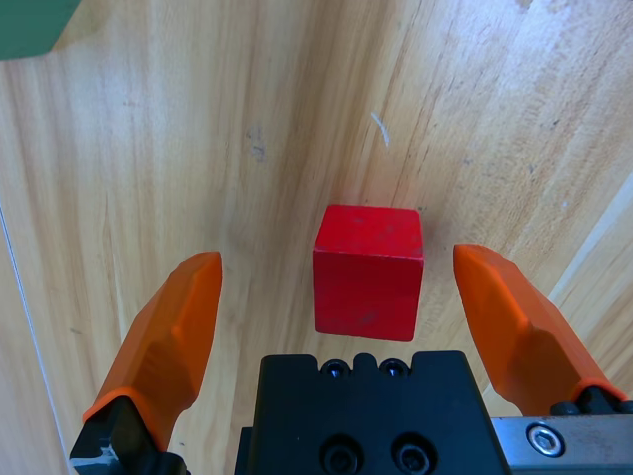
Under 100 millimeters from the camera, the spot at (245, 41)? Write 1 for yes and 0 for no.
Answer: 0
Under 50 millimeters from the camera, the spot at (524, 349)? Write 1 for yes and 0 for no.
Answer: 0
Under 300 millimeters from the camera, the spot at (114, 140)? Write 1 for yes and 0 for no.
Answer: 1
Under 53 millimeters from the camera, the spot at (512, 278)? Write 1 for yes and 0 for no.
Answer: 0
